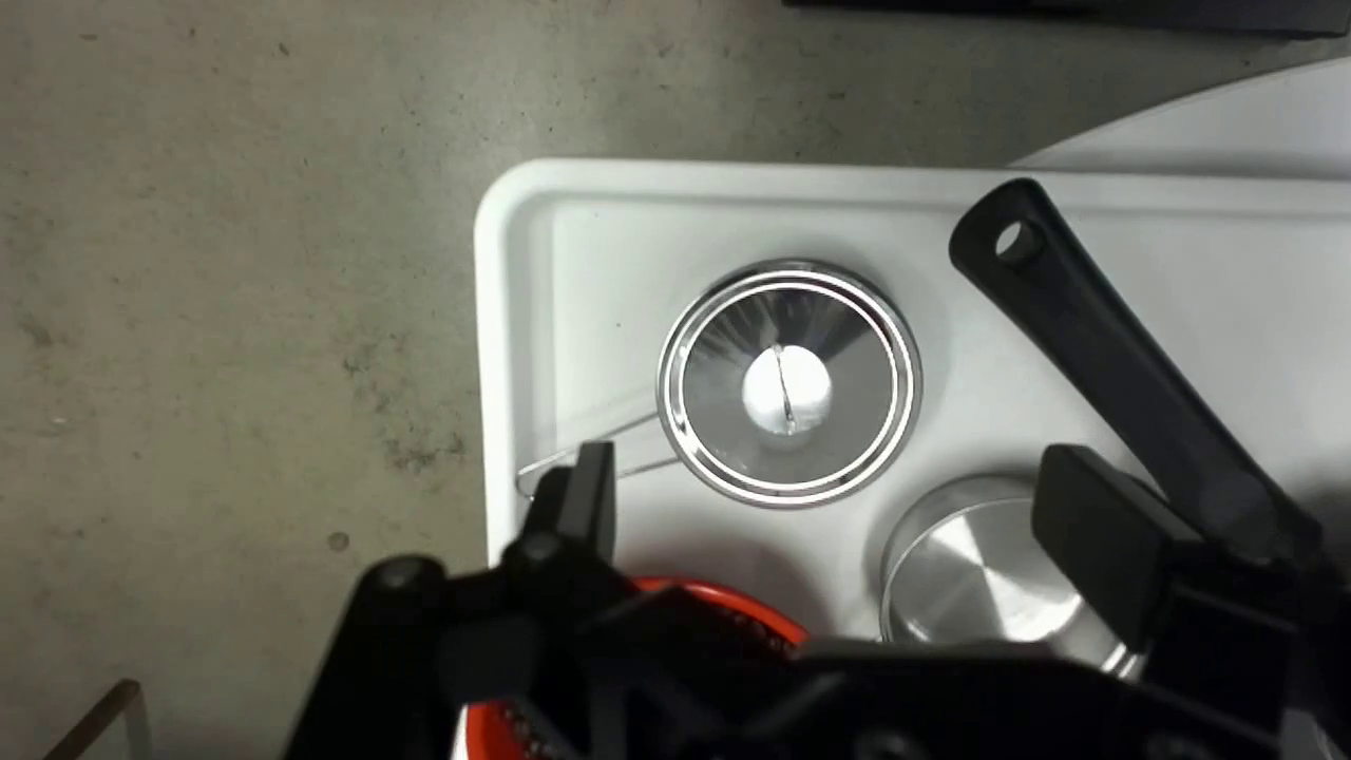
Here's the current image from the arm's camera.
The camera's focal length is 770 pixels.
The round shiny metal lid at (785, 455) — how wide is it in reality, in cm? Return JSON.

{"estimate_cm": 9.9}

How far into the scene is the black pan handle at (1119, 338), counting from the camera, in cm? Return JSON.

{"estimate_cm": 22.6}

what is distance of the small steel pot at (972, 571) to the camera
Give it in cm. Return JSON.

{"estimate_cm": 32.3}

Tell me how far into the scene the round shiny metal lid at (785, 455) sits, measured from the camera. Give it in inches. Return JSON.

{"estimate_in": 12.0}

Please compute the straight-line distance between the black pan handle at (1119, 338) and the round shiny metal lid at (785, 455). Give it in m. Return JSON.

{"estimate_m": 0.123}

